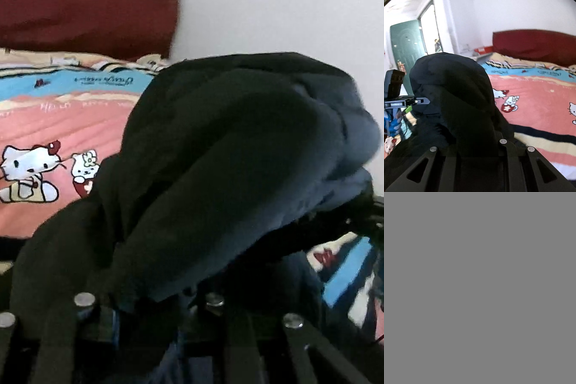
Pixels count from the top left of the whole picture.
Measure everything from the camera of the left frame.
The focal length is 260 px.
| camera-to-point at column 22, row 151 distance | 43.2 centimetres |
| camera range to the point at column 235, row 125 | 8.5 centimetres |
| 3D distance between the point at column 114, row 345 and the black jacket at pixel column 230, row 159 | 6.7 centimetres |
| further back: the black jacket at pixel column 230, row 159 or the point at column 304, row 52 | the point at column 304, row 52 |
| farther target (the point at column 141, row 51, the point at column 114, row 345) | the point at column 141, row 51 |
